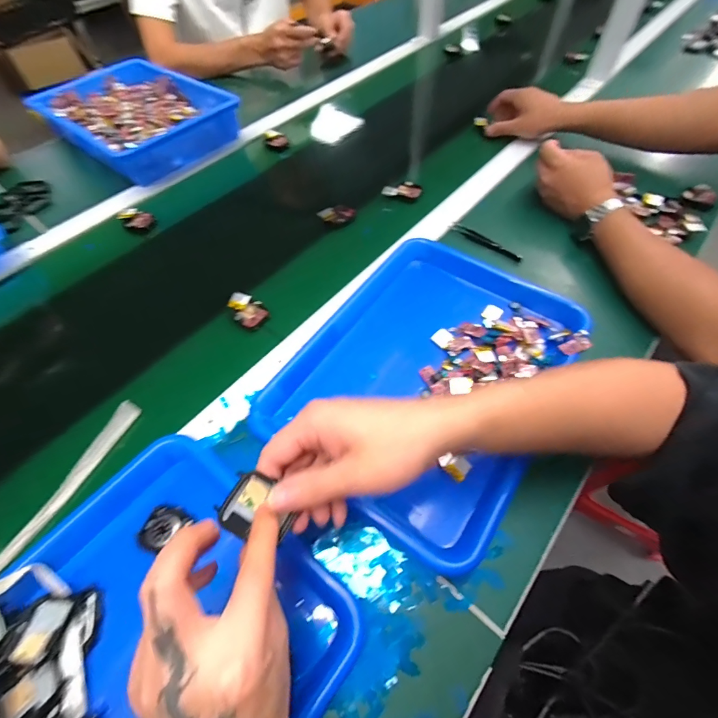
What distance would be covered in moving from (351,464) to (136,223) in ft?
1.789

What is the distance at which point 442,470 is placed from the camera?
0.349m

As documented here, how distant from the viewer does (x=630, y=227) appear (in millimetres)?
448

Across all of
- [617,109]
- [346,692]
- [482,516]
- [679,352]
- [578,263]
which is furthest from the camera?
[617,109]

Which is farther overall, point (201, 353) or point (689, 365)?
point (201, 353)

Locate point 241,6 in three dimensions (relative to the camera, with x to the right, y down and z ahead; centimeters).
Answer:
(-27.6, -82.8, 85.8)

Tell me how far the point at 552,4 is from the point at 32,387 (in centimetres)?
209.0

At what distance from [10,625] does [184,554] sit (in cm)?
21.4

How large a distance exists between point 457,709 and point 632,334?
43.0 centimetres

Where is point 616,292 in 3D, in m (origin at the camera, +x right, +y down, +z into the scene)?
(0.328, -0.085, 0.466)

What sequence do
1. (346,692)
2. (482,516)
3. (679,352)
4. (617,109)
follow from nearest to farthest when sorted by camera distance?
(346,692) < (482,516) < (679,352) < (617,109)

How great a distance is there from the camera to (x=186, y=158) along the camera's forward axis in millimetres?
628

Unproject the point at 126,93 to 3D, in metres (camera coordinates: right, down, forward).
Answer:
(-0.478, -0.545, 0.750)

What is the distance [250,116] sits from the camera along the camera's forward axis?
0.802 meters

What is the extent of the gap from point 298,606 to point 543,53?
2.174m

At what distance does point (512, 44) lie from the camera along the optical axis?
1.606m

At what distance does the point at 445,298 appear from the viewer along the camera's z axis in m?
0.463

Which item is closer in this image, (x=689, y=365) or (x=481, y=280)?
(x=689, y=365)

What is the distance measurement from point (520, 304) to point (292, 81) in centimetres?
117.0

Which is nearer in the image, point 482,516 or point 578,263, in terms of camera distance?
point 482,516

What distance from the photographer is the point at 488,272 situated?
0.455m

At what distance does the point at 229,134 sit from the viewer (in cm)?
66.0

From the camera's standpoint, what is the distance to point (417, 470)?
225 millimetres
